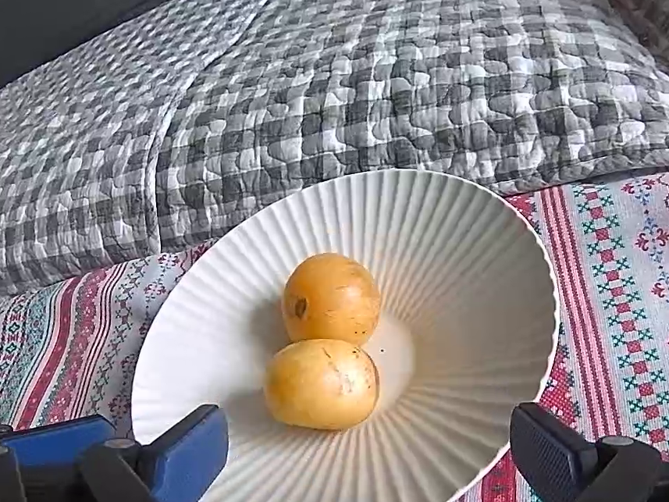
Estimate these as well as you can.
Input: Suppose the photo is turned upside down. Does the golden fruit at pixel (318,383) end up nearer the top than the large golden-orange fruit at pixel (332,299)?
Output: yes
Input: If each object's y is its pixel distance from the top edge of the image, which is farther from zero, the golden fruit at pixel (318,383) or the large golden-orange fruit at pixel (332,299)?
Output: the golden fruit
